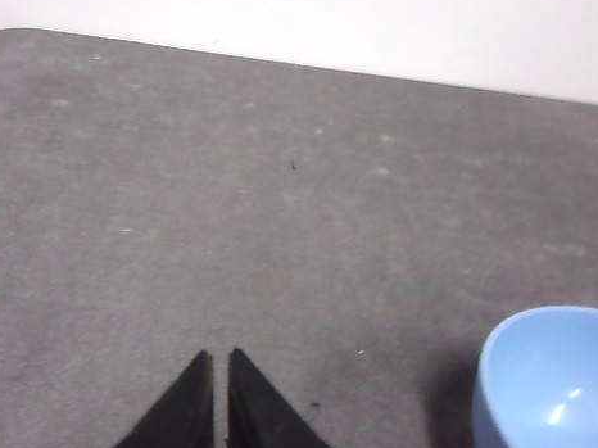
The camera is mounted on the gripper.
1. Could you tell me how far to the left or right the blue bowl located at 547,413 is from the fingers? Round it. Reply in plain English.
Looks like 0.15 meters right.
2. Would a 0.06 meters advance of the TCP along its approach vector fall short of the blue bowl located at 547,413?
yes
